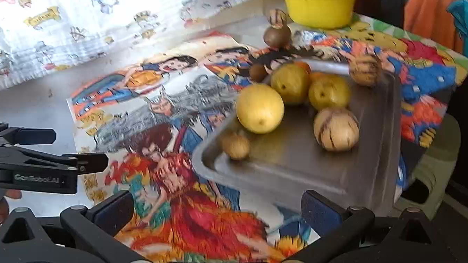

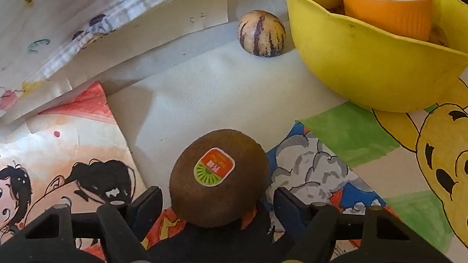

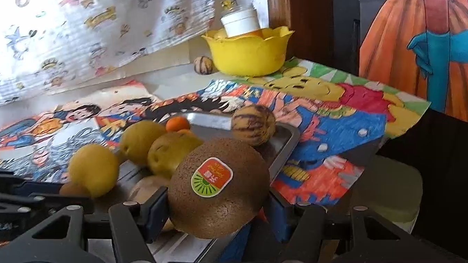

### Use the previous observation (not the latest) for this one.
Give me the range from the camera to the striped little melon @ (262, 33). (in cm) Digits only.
23.7

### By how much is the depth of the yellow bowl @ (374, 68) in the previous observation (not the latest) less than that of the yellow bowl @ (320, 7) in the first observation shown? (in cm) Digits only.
37.0

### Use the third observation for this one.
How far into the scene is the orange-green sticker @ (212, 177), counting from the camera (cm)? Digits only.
11.6

